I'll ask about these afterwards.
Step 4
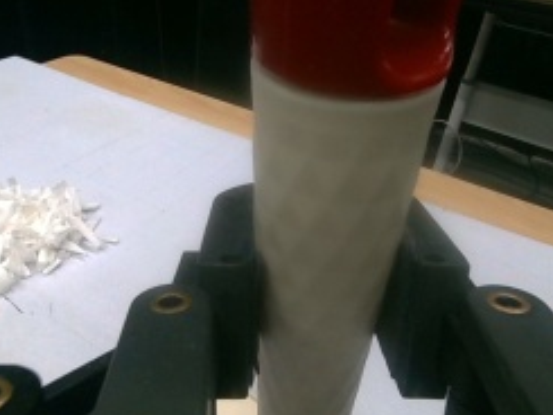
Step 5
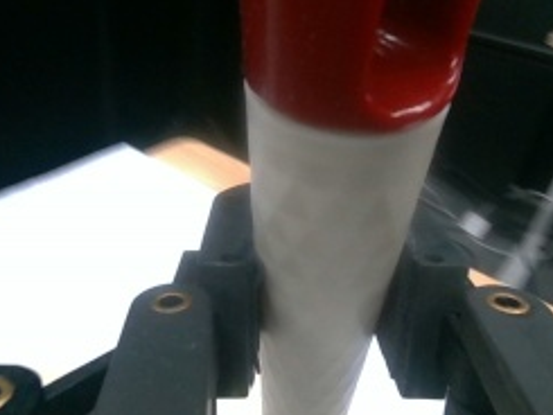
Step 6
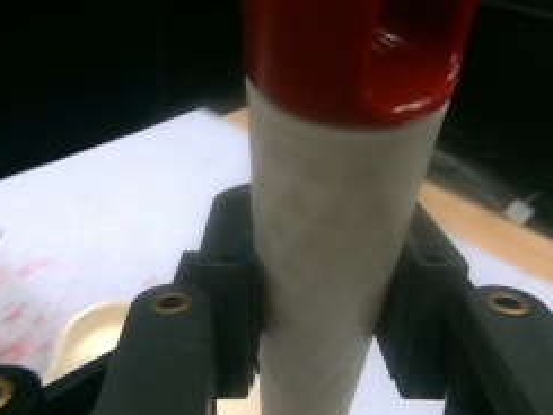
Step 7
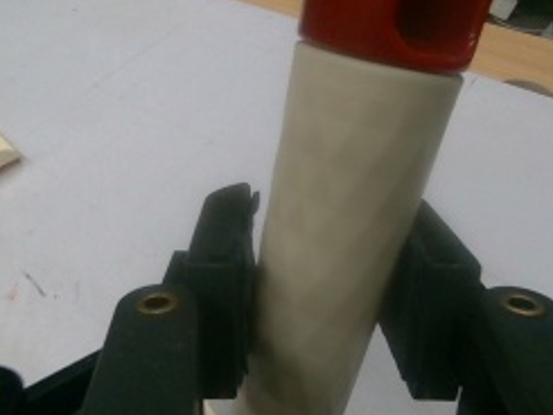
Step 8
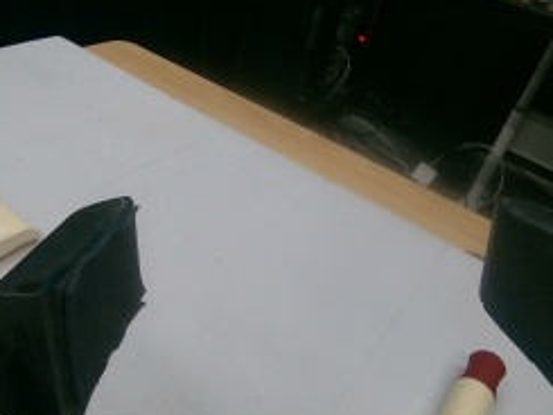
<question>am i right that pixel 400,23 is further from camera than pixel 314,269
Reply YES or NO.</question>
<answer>YES</answer>
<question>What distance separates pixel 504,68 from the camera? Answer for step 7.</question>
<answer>14.8 inches</answer>
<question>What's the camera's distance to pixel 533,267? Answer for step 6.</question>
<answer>17.4 inches</answer>
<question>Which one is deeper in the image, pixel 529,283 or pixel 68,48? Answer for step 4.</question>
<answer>Pixel 68,48</answer>
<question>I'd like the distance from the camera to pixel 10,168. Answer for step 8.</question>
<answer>15.1 inches</answer>
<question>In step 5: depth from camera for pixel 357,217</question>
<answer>2.6 inches</answer>
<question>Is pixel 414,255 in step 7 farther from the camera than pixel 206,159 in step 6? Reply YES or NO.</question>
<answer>NO</answer>
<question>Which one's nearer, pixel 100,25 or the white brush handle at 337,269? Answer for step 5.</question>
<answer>The white brush handle at 337,269</answer>
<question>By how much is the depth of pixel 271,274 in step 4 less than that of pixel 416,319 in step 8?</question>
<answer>10.0 inches</answer>
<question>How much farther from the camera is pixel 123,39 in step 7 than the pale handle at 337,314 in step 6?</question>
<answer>13.2 inches</answer>
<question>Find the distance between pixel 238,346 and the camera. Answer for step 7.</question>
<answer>3.1 inches</answer>
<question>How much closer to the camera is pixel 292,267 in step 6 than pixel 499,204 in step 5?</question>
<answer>65.4 inches</answer>
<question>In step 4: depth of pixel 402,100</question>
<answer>2.3 inches</answer>
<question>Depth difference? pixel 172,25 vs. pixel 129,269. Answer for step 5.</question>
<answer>39.8 inches</answer>
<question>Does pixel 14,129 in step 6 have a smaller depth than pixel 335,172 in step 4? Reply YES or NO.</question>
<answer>NO</answer>
